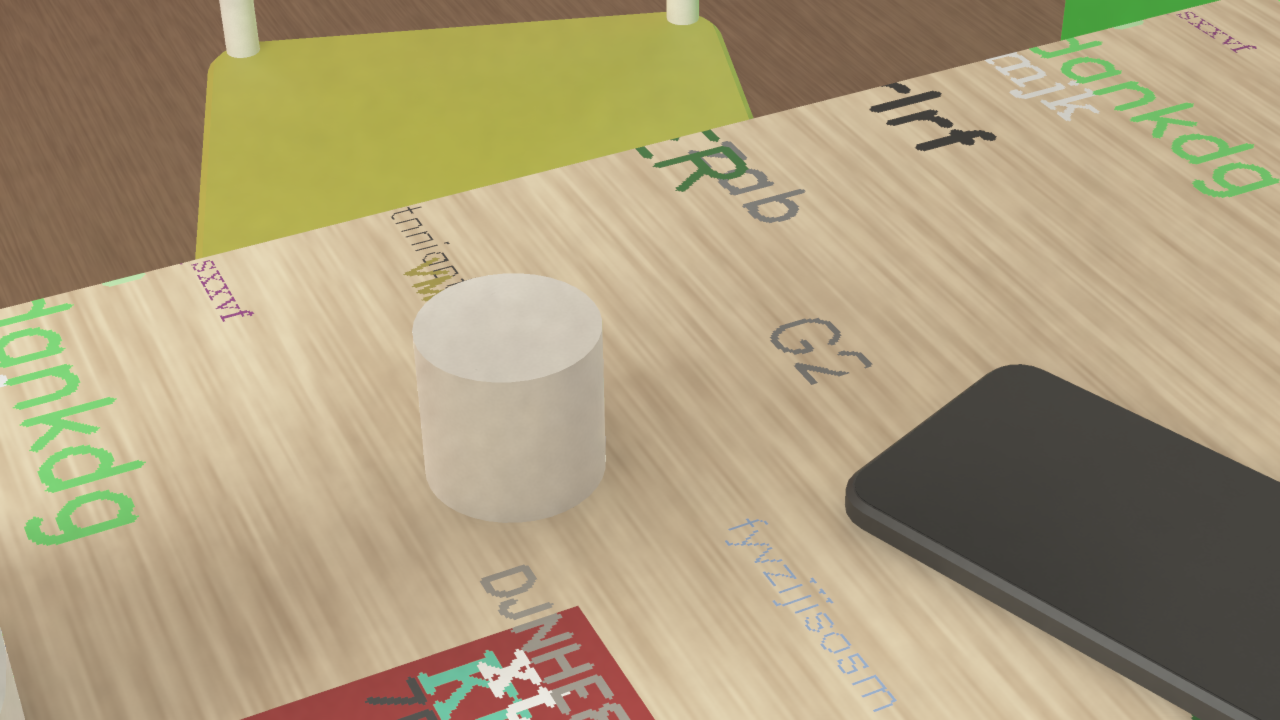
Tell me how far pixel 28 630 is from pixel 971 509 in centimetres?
21.7

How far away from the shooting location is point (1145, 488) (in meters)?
0.474

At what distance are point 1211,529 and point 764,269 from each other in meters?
0.156

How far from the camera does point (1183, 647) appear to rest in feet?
1.413

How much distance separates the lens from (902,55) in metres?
2.681

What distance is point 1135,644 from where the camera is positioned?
0.431 meters

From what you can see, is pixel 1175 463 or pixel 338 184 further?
pixel 338 184

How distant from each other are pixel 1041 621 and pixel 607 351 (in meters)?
0.146

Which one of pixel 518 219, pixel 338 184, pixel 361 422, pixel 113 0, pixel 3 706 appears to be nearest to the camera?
pixel 3 706

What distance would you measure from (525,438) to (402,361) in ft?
0.259

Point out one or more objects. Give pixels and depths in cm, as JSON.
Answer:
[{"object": "cylinder", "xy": [511, 396], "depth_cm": 45.6}]

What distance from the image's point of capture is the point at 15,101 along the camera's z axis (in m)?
2.603

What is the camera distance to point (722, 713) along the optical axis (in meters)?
0.428

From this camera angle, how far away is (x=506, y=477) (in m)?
0.470

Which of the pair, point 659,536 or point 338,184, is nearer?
point 659,536

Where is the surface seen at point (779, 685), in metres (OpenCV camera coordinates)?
(0.030, 0.070, 0.434)

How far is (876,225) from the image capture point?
584mm

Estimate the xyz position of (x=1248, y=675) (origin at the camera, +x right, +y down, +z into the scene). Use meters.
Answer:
(0.128, 0.067, 0.424)
